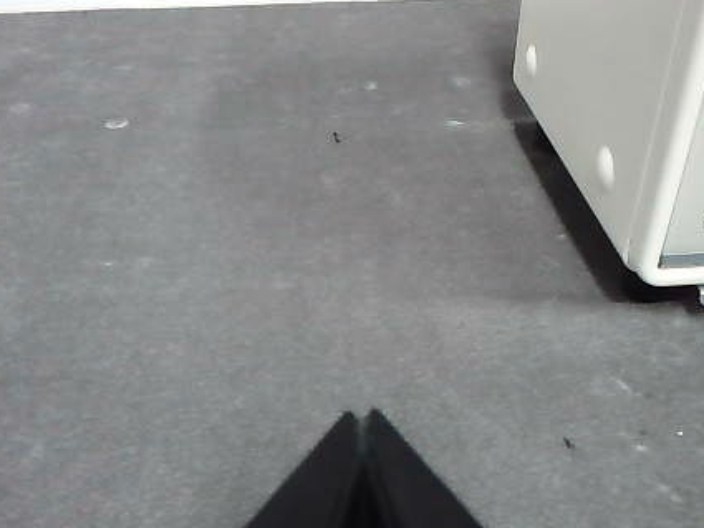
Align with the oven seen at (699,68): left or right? right
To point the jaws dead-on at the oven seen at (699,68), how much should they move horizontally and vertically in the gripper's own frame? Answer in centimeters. 11.1 cm to the right, 4.0 cm up
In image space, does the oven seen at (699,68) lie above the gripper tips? yes
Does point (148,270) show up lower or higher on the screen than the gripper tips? higher
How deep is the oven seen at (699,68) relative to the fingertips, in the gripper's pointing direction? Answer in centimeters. ~15.3 cm
